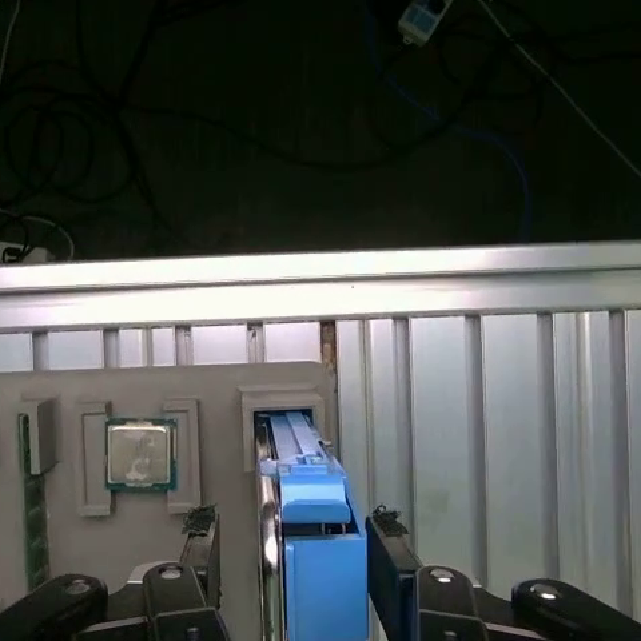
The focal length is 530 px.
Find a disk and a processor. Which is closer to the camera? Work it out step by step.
Disk: at (317, 576), depth ≈ 13.2 cm
Processor: at (142, 456), depth ≈ 27.2 cm
Compare the depths: 13.2 < 27.2
Closer to the camera: disk
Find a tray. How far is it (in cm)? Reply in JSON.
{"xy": [222, 381], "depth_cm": 28.4}
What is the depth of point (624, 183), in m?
1.125
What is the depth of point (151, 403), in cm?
28.1
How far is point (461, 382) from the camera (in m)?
0.292
